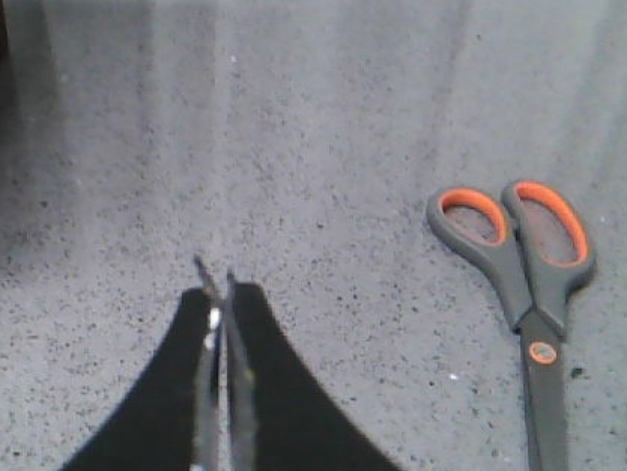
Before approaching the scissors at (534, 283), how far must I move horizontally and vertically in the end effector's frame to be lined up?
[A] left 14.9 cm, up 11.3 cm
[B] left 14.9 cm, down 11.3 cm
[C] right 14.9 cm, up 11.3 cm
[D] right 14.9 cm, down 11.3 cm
[D]
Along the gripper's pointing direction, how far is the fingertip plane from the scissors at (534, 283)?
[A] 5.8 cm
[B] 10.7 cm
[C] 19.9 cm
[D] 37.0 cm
[C]
